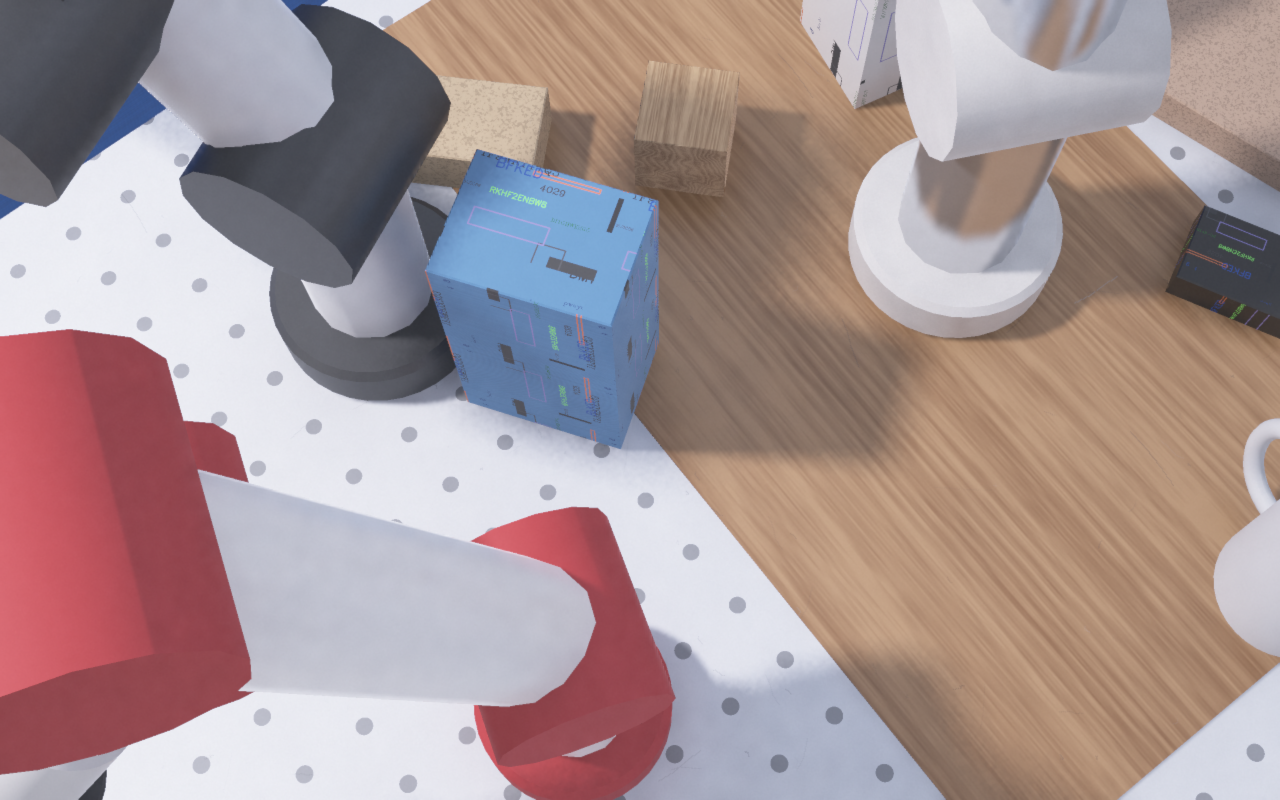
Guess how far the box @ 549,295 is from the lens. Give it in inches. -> approx. 26.3 inches
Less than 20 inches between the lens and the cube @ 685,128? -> no
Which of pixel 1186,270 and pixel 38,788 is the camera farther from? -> pixel 1186,270
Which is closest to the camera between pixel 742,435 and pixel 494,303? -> pixel 494,303
